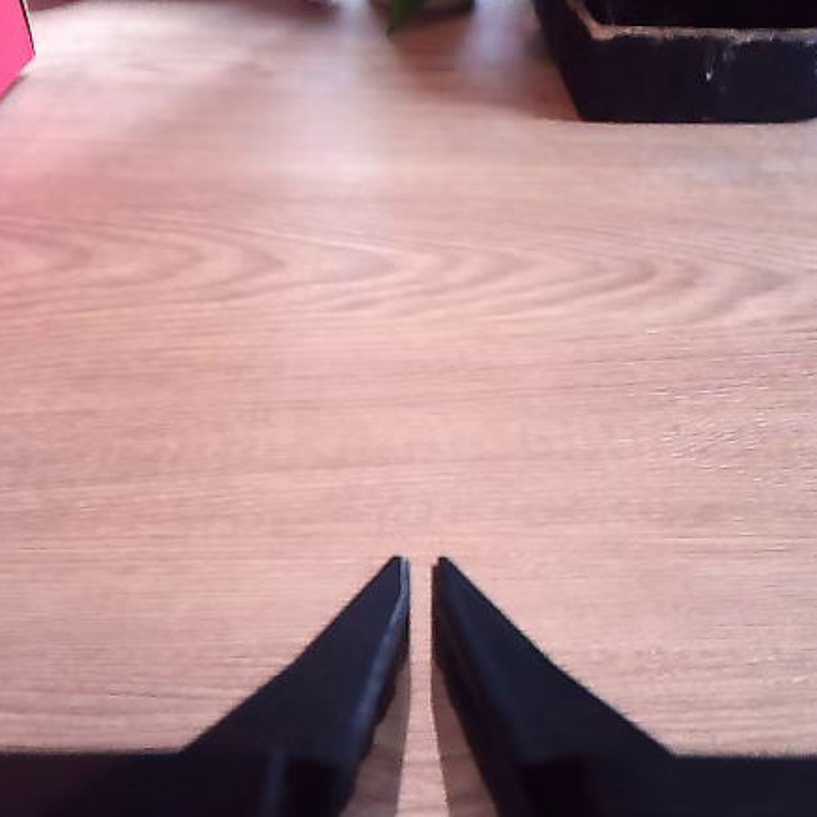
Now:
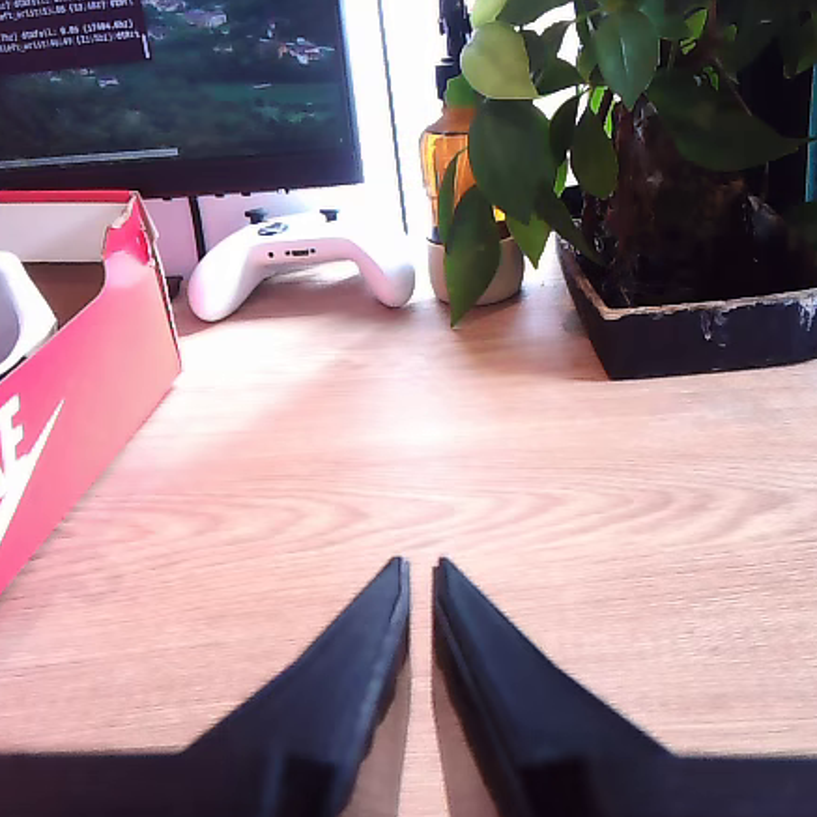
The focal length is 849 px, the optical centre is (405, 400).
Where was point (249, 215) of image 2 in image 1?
out of view
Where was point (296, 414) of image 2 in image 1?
[189, 126]
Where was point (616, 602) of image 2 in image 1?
[589, 390]
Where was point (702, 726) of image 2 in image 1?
[689, 540]
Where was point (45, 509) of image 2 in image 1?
out of view
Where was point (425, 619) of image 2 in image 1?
[358, 397]
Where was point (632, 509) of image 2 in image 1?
[609, 279]
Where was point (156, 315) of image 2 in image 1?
out of view
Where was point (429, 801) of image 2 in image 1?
hidden
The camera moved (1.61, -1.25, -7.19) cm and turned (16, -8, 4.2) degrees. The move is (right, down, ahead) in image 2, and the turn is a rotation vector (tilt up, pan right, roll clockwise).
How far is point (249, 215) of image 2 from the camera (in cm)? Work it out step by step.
Same point in image 1: out of view, so can't triangulate
Depth by eye ~ 60.8 cm
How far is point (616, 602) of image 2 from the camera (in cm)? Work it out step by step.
Same point in image 1: (589, 390)
Lens distortion: small
Without the rotation = (589, 390) rotated by (-16, 8, -4.2) degrees = (735, 618)
Disparity in x = 735 - 616 = 119 px
Pixels from centre = 735 - 405 = 330 px
Depth = (focal length * move right - pixels from centre * move ahead) / disparity = (849 * 1.61 - 330 * (-7.19)) / 119 = (1366.89 - (-2372.7)) / 119 = 3739.59 / 119 = 31.4 cm
